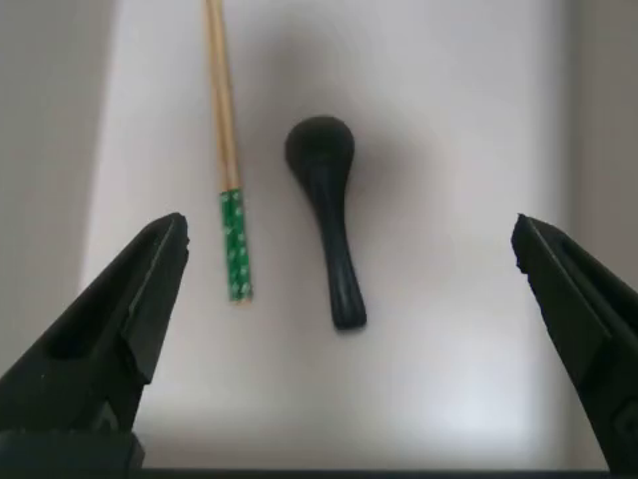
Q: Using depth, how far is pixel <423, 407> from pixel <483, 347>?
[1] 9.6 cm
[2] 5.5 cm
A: [2]
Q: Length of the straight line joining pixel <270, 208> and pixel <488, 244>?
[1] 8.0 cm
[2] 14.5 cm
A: [2]
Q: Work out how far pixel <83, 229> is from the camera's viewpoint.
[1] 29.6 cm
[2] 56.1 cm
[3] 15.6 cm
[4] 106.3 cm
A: [1]
